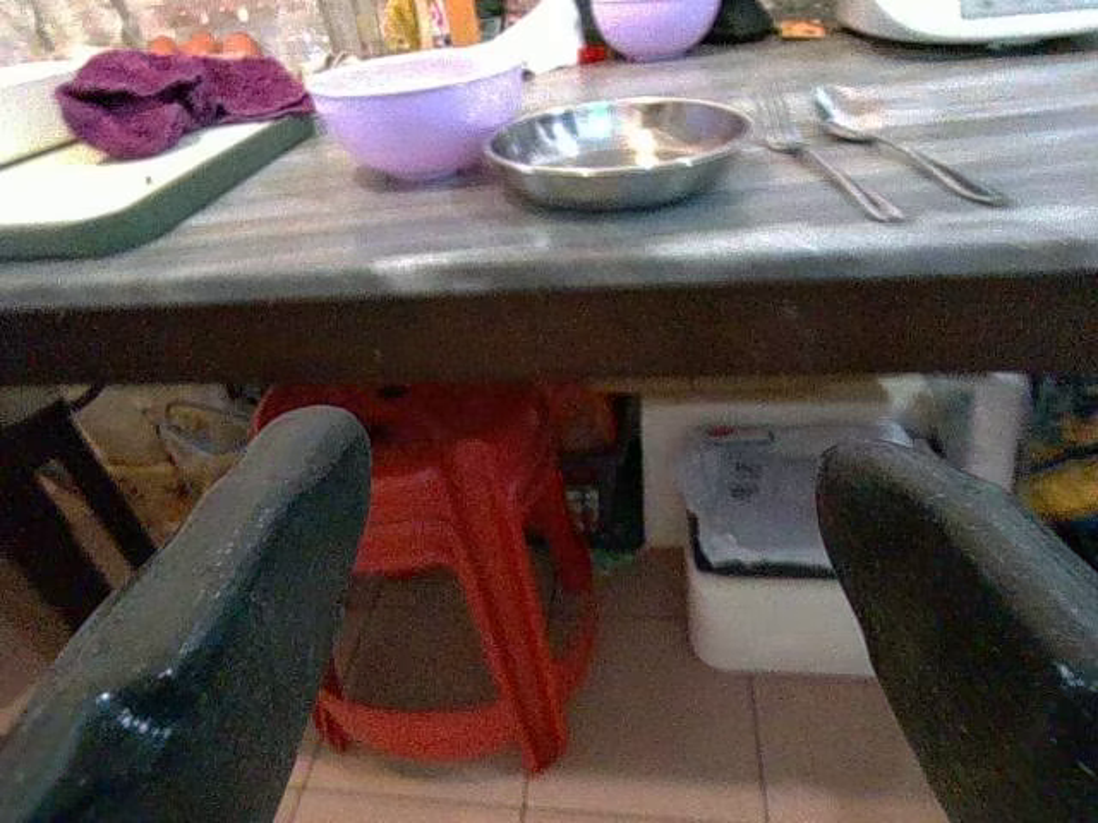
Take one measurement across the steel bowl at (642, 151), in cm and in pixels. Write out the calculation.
Actual size ≈ 13.7 cm
Endpoints: (494, 165), (743, 143)
Size in pixels = √((743 - 494)² + (165 - 143)²) = 250 px
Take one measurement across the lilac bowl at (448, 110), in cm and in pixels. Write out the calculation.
Actual size ≈ 12.0 cm
Endpoints: (332, 130), (520, 99)
Size in pixels = √((520 - 332)² + (130 - 99)²) = 191 px
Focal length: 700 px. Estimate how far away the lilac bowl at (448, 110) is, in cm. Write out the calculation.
Distance from the camera = focal length × actual size / size in pixels = 700 × 12.0 / 191 = 44.0 cm
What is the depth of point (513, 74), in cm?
43.6
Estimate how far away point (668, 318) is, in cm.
35.4
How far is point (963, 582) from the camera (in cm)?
6.9
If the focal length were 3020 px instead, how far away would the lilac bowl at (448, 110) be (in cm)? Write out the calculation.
Distance from the camera = focal length × actual size / size in pixels = 3020 × 12.0 / 191 = 189.7 cm
